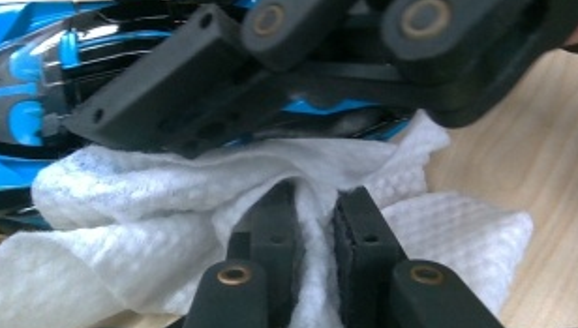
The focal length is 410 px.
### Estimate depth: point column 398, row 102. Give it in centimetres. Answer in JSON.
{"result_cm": 5.8}

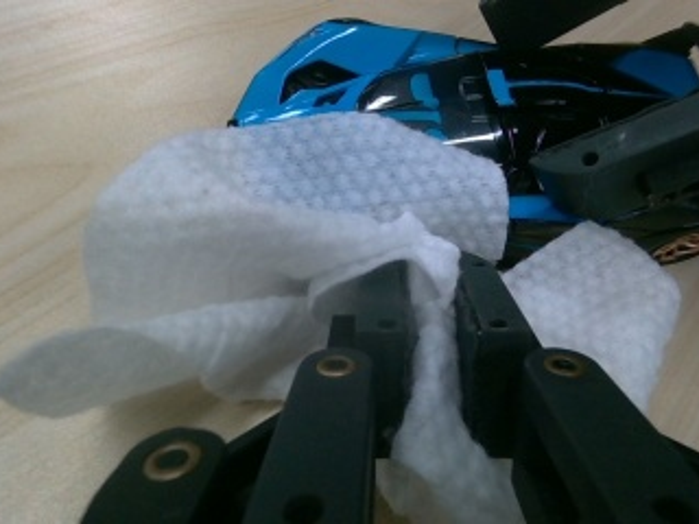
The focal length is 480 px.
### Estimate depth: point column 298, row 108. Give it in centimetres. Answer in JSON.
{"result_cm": 11.7}

